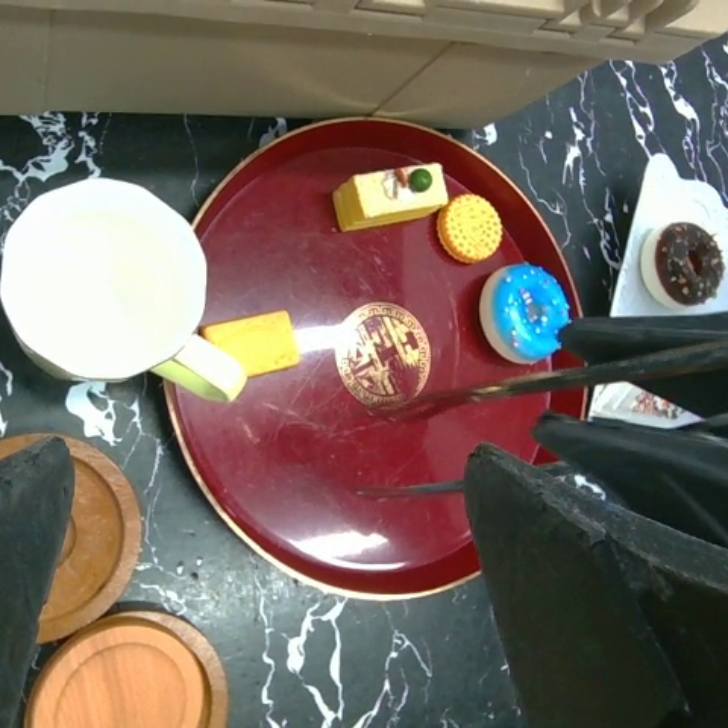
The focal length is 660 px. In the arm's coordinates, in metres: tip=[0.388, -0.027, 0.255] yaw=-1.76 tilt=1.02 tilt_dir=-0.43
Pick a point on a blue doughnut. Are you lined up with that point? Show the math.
Blue doughnut: pixel (522, 299)
Going straight down, the gripper lands at: (116, 440)
Gap right in the image ≈ 0.259 m
Gap up in the image ≈ 0.094 m
Image right, in the arm's axes = (cos(yaw), sin(yaw)) = (cos(-1.76), sin(-1.76)) = (-0.188, -0.982)
Image up, in the arm's axes = (-sin(yaw), cos(yaw)) = (0.982, -0.188)
Move = gap right × image right + gap up × image up = 0.259 × (-0.188, -0.982) + 0.094 × (0.982, -0.188) = (0.044, -0.272) m
Goal = tip + move = (0.388, -0.027) + (0.044, -0.272) = (0.432, -0.299) m
Distance to move = √(0.044² + (-0.272)²) = 0.276 m
Lined up (within 0.02 m)? 0.276 ≥ 0.02, so no
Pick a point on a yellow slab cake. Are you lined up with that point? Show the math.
Yellow slab cake: pixel (393, 196)
Going straight down, the gripper lands at: (116, 440)
Gap right in the image ≈ 0.157 m
Gap up in the image ≈ 0.150 m
Image right, in the arm's axes = (cos(yaw), sin(yaw)) = (cos(-1.76), sin(-1.76)) = (-0.188, -0.982)
Image up, in the arm's axes = (-sin(yaw), cos(yaw)) = (0.982, -0.188)
Move = gap right × image right + gap up × image up = 0.157 × (-0.188, -0.982) + 0.150 × (0.982, -0.188) = (0.118, -0.182) m
Goal = tip + move = (0.388, -0.027) + (0.118, -0.182) = (0.506, -0.209) m
Distance to move = √(0.118² + (-0.182)²) = 0.217 m
Lined up (within 0.02 m)? 0.217 ≥ 0.02, so no
